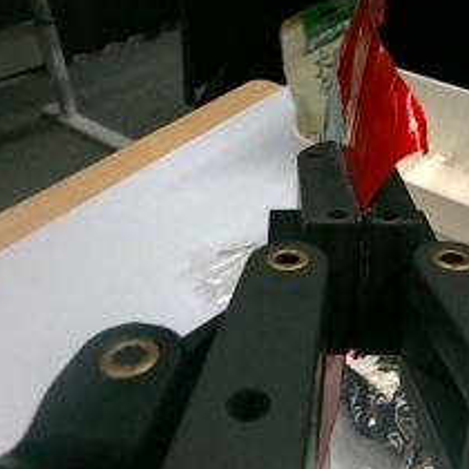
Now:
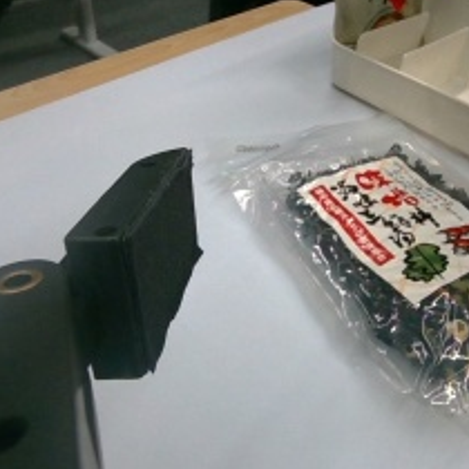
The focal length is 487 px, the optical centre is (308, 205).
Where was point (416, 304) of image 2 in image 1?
[389, 396]
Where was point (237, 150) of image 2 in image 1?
[219, 255]
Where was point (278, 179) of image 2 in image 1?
hidden
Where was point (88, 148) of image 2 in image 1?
[82, 269]
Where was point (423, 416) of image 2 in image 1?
out of view
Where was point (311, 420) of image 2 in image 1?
out of view
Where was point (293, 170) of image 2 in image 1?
hidden
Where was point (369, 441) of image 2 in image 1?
out of view
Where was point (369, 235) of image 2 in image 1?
hidden
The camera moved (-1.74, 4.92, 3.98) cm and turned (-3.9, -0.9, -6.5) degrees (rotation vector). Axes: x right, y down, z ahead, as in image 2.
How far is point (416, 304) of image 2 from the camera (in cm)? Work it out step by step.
Same point in image 1: (389, 396)
Lens distortion: small
With the camera's turn undone = (389, 396) rotated by (3.9, 0.9, 6.5) degrees = (375, 367)
Disparity in y = 367 - 304 = 63 px
Pixels from centre = 367 - 205 = 162 px
Depth = (focal length * move down - pixels from centre * move ahead) / disparity = (487 * 4.92 - 162 * 3.98) / 63 = (2396.04 - 644.76) / 63 = 1751.28 / 63 = 27.8 cm
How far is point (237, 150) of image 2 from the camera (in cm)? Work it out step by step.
Same point in image 1: (219, 255)
Lens distortion: small
With the camera's turn undone = (219, 255) rotated by (3.9, 0.9, 6.5) degrees = (224, 212)
Disparity in y = 212 - 150 = 62 px
Pixels from centre = 212 - 205 = 7 px
Depth = (focal length * move down - pixels from centre * move ahead) / disparity = (487 * 4.92 - 7 * 3.98) / 62 = (2396.04 - 27.86) / 62 = 2368.18 / 62 = 38.2 cm
